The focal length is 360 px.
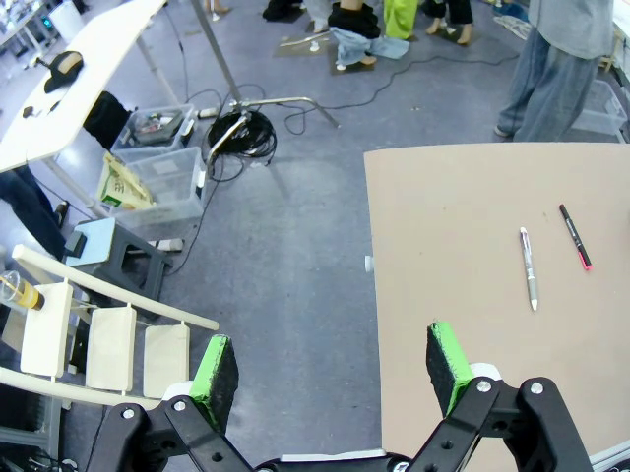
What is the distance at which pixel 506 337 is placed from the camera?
0.466m

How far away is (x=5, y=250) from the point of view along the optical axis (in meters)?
2.064

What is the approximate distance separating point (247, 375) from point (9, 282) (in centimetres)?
99.1

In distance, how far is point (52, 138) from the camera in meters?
0.986

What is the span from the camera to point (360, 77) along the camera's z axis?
2114 mm

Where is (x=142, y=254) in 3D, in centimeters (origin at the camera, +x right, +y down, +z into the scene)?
(-87.2, 7.0, 166.7)

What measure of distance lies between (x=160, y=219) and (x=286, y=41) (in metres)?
1.691

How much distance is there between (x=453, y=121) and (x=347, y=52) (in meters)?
0.811

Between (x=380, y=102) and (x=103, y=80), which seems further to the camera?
(x=380, y=102)

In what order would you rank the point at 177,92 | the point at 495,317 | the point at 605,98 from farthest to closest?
the point at 177,92 > the point at 605,98 > the point at 495,317

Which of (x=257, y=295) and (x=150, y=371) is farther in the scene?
(x=257, y=295)

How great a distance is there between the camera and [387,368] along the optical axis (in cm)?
48.3

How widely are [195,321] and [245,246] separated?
1.475 ft

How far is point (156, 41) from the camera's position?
3059 millimetres

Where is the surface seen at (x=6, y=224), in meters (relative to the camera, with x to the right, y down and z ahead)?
(-2.604, -0.133, 2.201)

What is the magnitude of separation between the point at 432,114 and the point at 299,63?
103.6cm

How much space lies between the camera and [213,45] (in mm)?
1480

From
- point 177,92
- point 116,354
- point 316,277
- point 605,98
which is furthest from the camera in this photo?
point 177,92

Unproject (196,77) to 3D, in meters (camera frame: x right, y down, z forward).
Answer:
(-0.927, -1.285, 2.502)

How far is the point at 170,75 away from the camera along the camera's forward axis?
262.4 centimetres

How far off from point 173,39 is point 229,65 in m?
1.103

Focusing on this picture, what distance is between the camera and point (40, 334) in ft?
2.824

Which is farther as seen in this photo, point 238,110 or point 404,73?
point 404,73
